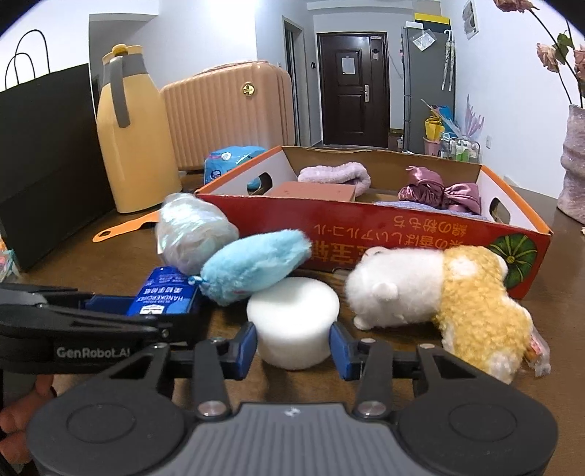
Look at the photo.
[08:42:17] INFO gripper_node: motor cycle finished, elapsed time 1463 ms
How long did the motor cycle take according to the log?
The motor cycle took 1463 ms.
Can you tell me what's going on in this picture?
A black gripper reaches over a wooden table towards a shiny white rounded object, with plush-looking items and an open box of folded cloths nearby.
How far back from the lens is the point at 293,322? Roughly is fine. Say it as you would aloud.
one hundred thirty-eight millimetres
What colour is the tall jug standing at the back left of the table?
Yellow with a grey handle
